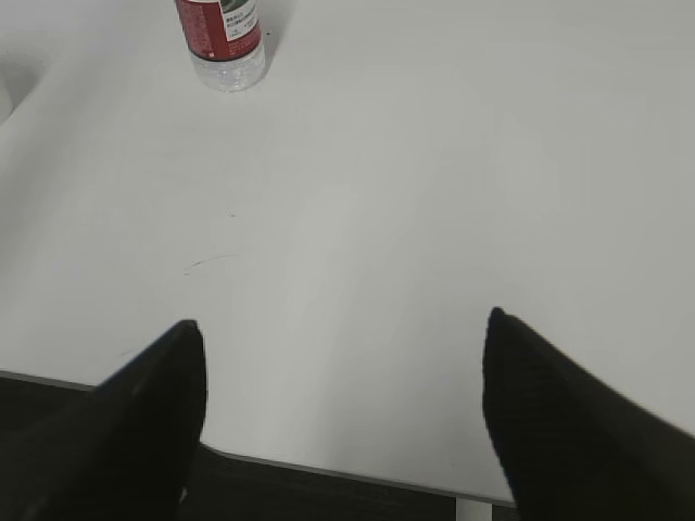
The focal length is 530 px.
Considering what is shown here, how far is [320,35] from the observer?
0.507 meters

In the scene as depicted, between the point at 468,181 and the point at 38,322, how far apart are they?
30.3cm

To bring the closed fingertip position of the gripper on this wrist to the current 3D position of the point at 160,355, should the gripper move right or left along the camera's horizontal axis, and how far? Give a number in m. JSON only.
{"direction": "left", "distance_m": 0.034}

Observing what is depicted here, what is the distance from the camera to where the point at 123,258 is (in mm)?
356

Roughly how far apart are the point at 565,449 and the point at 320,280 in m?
0.270

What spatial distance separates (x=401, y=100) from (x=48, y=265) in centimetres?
29.5

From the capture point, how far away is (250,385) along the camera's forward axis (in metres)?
0.308

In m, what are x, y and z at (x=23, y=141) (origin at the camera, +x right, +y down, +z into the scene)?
(-0.253, -0.077, 0.416)

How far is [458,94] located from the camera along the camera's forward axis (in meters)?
0.458

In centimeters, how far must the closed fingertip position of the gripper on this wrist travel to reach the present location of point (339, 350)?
20.4

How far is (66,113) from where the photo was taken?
43.6 cm

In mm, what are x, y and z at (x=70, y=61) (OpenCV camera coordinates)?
(-247, -159, 475)

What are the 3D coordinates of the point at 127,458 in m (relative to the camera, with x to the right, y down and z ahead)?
(-0.033, 0.033, 0.080)

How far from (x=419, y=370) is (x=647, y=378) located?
0.133 meters

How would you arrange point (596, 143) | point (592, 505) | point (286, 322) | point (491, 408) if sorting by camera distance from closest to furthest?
point (592, 505) → point (491, 408) → point (286, 322) → point (596, 143)

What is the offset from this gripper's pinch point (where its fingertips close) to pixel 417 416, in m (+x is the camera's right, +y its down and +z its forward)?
(0.039, 0.073, 0.179)

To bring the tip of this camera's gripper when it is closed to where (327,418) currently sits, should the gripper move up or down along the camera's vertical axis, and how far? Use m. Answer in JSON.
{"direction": "down", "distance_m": 0.074}

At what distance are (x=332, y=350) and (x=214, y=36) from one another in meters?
0.269

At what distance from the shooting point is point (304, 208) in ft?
1.253

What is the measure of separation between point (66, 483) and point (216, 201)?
0.332 m

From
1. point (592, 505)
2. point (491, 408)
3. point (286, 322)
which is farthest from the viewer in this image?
point (286, 322)

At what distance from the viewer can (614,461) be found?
0.069 metres

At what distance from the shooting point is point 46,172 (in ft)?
1.309

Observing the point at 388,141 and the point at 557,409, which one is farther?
the point at 388,141

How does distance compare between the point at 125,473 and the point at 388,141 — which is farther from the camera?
the point at 388,141

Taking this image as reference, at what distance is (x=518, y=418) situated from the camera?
10.1cm

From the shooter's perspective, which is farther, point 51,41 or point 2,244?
point 51,41
